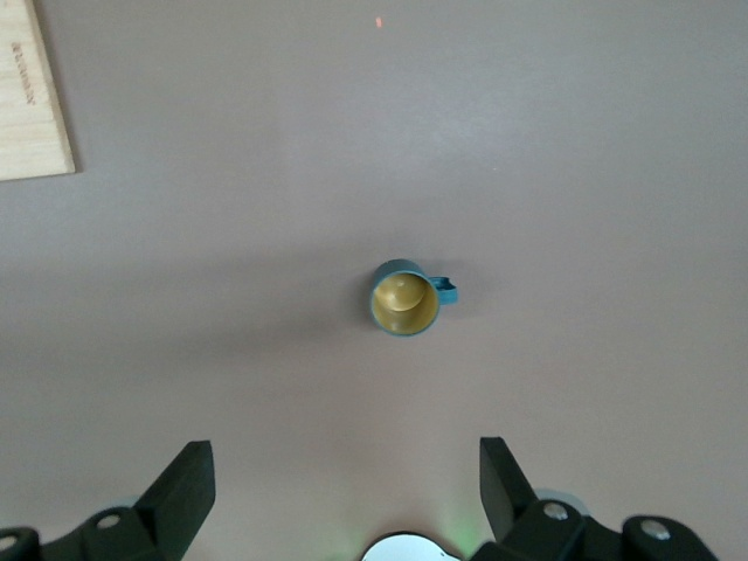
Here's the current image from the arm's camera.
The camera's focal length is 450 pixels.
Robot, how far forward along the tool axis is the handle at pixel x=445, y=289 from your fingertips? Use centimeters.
40.0 centimeters along the approach axis.
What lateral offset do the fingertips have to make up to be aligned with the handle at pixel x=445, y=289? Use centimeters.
About 10.0 centimeters to the right, I think.
